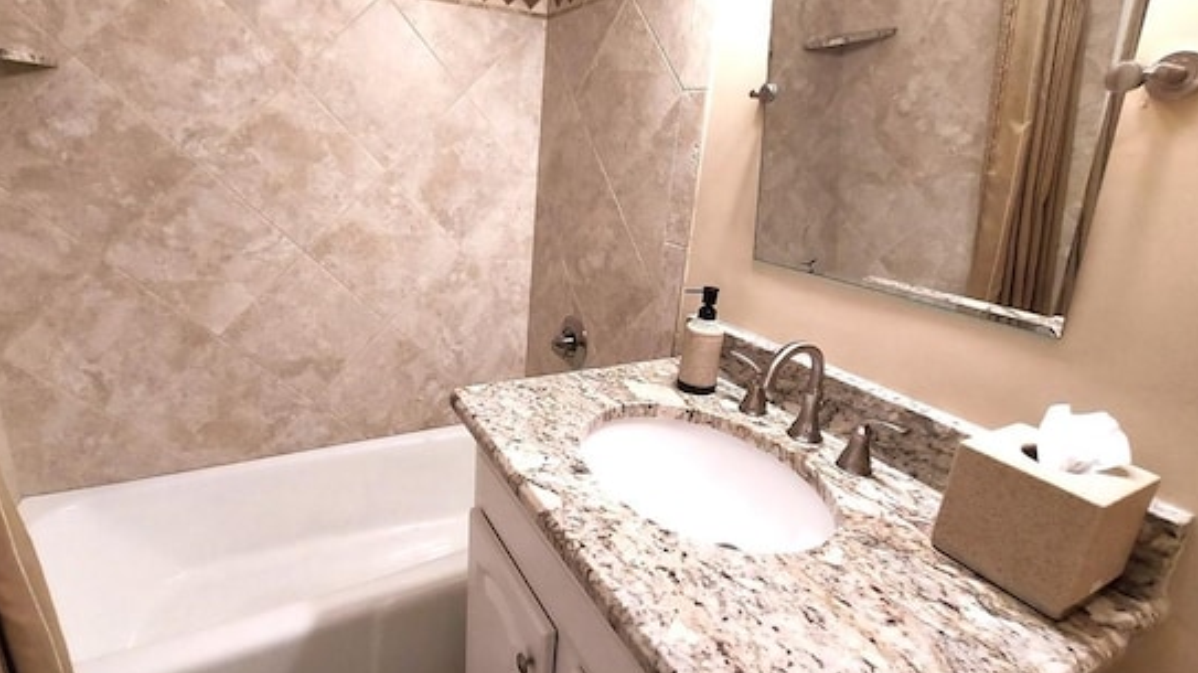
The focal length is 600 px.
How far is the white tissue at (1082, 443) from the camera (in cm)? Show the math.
Edges: (1033, 441), (1129, 441)
Real span ≈ 9.0 cm
Span in the image = 1129 − 1033 = 96 px
Distance from the camera = focal length × real span ÷ span in the image = 600 × 9.0 ÷ 96 = 56.2 cm
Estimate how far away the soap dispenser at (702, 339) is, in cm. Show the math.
Edges: (710, 285), (694, 394)
Real span ≈ 18.6 cm
Span in the image = √((710 − 694)² + (394 − 285)²) = 110 px
Distance from the camera = focal length × real span ÷ span in the image = 600 × 18.6 ÷ 110 = 101.5 cm
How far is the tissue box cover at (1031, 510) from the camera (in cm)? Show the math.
Edges: (946, 481), (1130, 557)
Real span ≈ 18.4 cm
Span in the image = √((1130 − 946)² + (557 − 481)²) = 199 px
Distance from the camera = focal length × real span ÷ span in the image = 600 × 18.4 ÷ 199 = 55.5 cm
